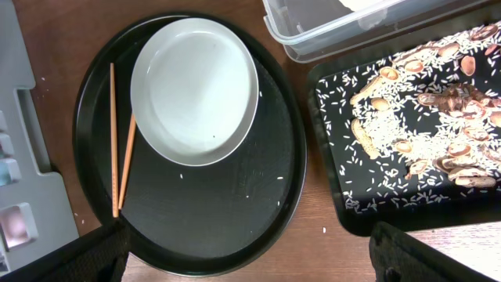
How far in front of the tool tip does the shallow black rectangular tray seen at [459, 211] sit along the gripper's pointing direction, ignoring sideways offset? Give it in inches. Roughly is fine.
5 in
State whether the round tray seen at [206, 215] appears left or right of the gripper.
left
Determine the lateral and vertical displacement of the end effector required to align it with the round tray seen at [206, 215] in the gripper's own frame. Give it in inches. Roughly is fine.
2 in to the left and 7 in down
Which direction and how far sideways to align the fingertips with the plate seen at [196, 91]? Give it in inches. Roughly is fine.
3 in to the left
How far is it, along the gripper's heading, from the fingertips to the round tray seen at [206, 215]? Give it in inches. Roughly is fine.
8 in
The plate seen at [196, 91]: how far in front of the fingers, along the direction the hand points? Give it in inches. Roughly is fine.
11 in
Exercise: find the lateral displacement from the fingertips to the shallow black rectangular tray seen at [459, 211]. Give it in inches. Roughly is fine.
8 in to the right
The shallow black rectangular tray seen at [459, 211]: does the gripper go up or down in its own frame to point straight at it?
down
